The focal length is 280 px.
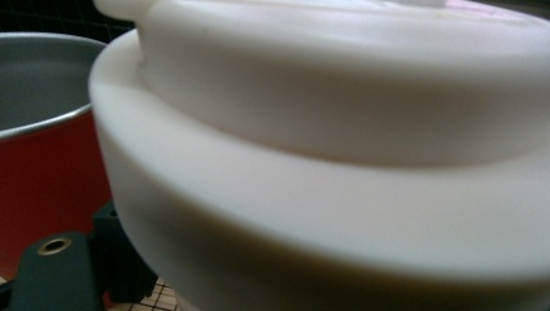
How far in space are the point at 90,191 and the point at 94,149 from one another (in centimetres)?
1.7

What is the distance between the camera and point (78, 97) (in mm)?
146

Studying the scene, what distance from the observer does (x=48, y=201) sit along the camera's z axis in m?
0.099

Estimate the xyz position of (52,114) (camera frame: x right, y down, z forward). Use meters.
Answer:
(-0.117, -0.021, 0.148)

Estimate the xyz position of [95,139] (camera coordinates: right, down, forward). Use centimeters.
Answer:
(-6.4, -0.6, 9.9)

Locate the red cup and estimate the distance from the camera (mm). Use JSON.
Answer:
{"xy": [46, 170], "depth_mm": 92}

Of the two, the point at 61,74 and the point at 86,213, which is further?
the point at 61,74

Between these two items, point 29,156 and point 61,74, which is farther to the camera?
point 61,74

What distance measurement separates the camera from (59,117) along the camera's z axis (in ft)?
0.285

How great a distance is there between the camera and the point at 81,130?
9.2 cm

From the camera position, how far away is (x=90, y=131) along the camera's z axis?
9.2cm

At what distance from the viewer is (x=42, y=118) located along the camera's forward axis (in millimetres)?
147

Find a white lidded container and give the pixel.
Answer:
(337,161)

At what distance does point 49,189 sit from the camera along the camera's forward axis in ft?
0.318

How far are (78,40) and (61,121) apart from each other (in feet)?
0.231

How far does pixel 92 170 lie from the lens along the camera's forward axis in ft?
0.343

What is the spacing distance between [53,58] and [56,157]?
7.5 centimetres
